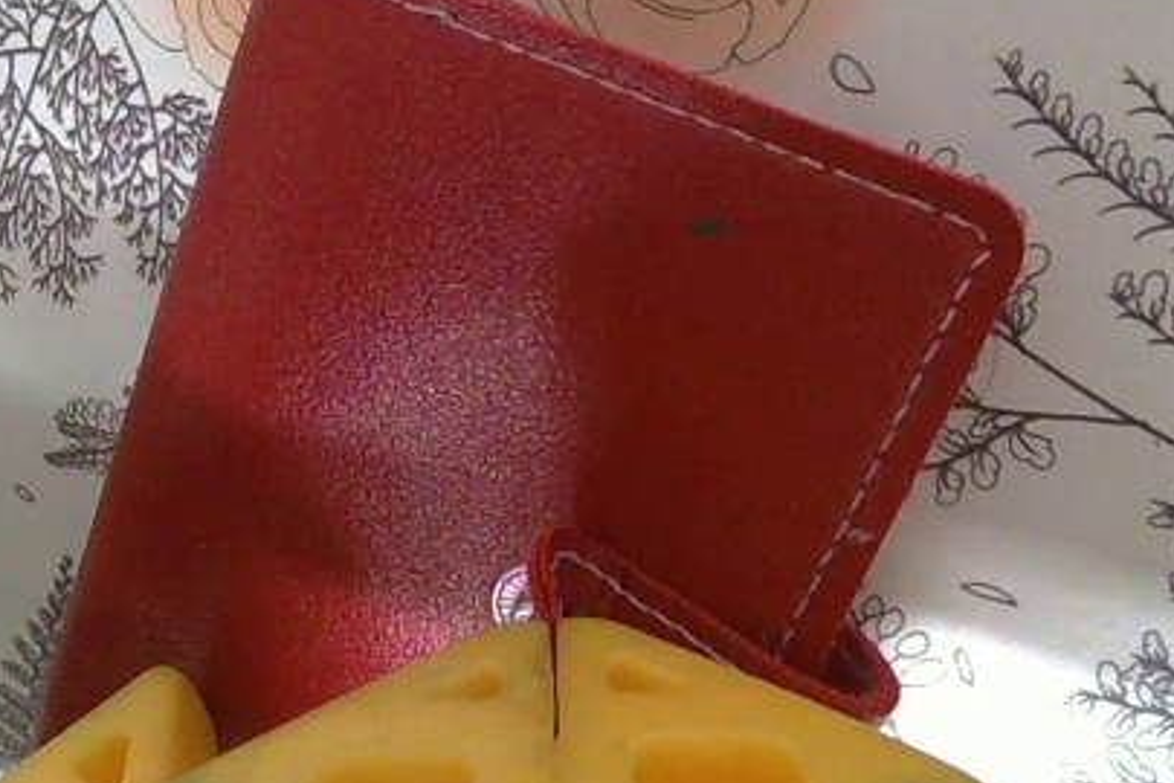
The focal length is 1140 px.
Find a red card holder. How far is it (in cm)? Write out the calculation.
Position in the image: (531, 334)
Edge pixels: (153, 319), (881, 535)
Span in pixels = sqrt((881 - 153)^2 + (535 - 319)^2) = 759 px
Real span: about 7.2 cm
Distance = focal length * real span / span in pixels = 1140 * 7.2 / 759 = 10.8 cm
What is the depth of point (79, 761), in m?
0.103
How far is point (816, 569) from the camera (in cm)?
9.4
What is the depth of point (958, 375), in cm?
8.9
